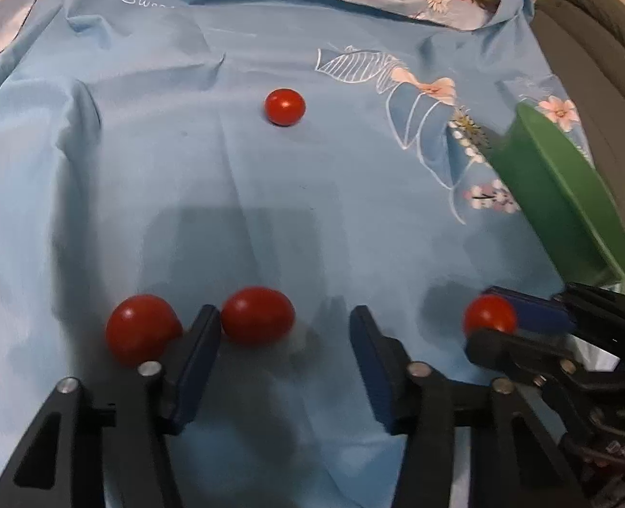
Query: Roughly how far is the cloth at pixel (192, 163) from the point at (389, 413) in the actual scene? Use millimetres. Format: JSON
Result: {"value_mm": 159}
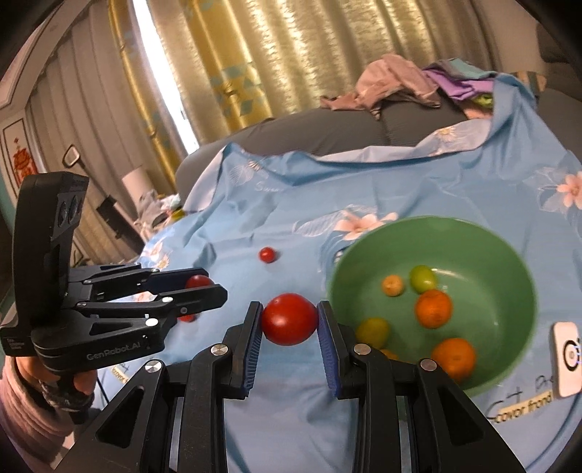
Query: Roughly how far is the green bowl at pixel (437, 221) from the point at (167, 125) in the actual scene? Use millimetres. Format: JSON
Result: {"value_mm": 1244}
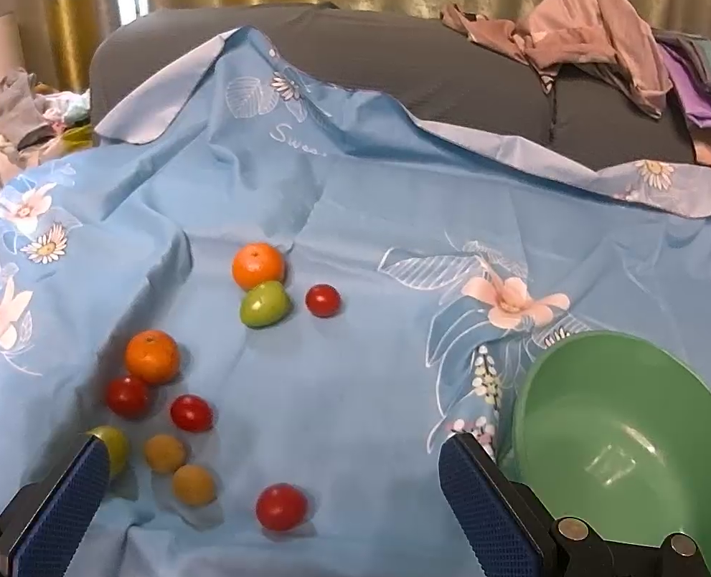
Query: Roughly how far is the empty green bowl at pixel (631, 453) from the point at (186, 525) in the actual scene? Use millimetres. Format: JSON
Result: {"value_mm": 323}
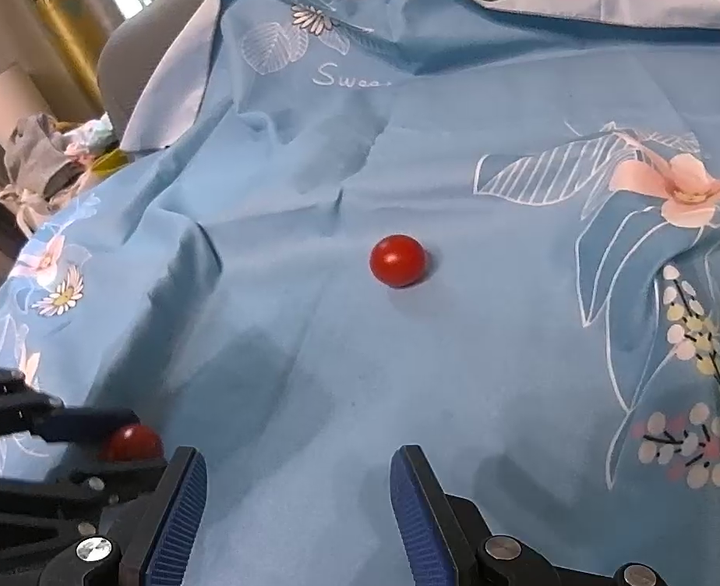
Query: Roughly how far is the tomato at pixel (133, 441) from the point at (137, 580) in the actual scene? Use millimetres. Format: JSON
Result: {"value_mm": 158}
